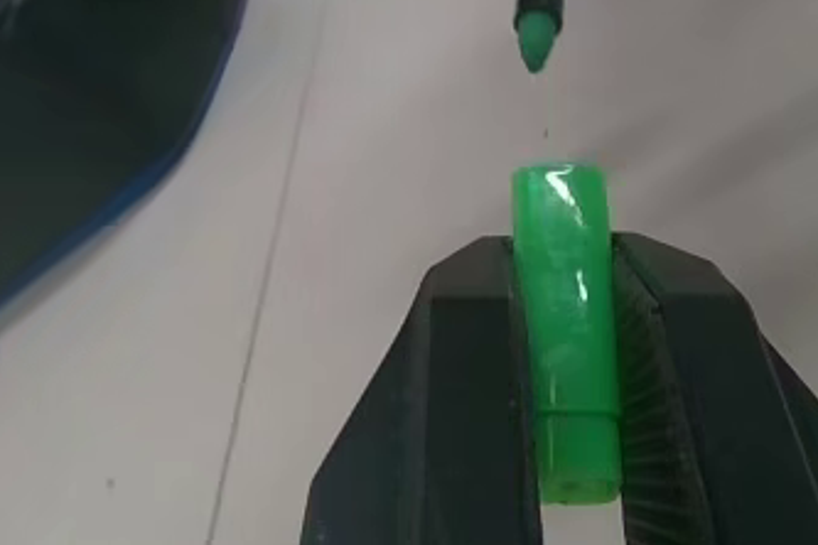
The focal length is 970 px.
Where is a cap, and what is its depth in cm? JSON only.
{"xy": [563, 320], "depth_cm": 9.0}
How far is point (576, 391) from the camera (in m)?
0.087
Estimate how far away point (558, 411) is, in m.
0.087
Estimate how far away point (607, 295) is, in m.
0.091
